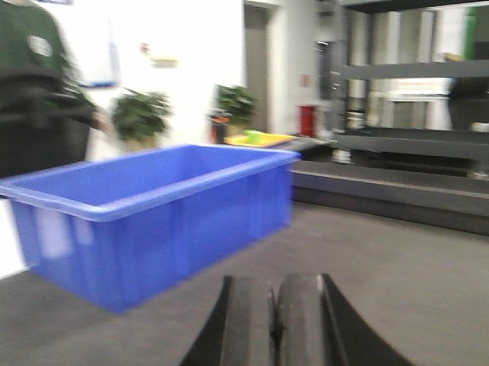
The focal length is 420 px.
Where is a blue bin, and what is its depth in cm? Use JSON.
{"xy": [115, 229], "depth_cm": 57.4}
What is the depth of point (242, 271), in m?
0.750
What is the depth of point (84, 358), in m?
0.547
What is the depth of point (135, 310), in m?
0.641
